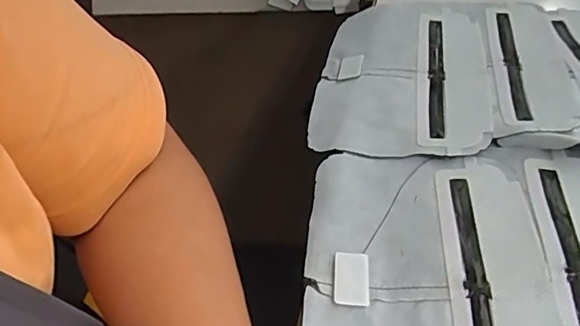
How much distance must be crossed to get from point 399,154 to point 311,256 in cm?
10.1

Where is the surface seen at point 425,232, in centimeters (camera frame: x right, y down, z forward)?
(8.0, 4.1, 31.0)

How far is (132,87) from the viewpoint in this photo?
269 mm

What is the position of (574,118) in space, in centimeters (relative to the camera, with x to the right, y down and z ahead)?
(19.0, -3.0, 34.9)

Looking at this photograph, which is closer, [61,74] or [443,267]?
[61,74]

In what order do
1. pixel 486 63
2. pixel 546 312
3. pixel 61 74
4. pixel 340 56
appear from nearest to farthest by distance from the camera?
1. pixel 61 74
2. pixel 546 312
3. pixel 486 63
4. pixel 340 56

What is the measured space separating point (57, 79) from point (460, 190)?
23.7 centimetres

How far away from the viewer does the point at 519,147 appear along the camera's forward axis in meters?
0.350

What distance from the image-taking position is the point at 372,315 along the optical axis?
0.279m

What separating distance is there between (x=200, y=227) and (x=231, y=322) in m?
0.056

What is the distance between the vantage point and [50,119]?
21.8 centimetres

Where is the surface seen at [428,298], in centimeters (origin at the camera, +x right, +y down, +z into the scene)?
(7.4, 7.2, 28.1)

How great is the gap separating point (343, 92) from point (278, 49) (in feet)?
1.141

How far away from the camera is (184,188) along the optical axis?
0.967 feet

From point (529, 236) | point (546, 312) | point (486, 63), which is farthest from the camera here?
point (486, 63)

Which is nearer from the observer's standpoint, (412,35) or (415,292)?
(415,292)

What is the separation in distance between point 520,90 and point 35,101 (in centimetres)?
32.9

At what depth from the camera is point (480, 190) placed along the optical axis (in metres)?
0.331

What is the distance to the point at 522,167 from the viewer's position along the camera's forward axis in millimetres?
341

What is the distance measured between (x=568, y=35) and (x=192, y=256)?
1.220 ft

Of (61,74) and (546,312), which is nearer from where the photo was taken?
(61,74)

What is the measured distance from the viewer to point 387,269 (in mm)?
296

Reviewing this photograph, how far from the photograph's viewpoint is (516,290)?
274 mm
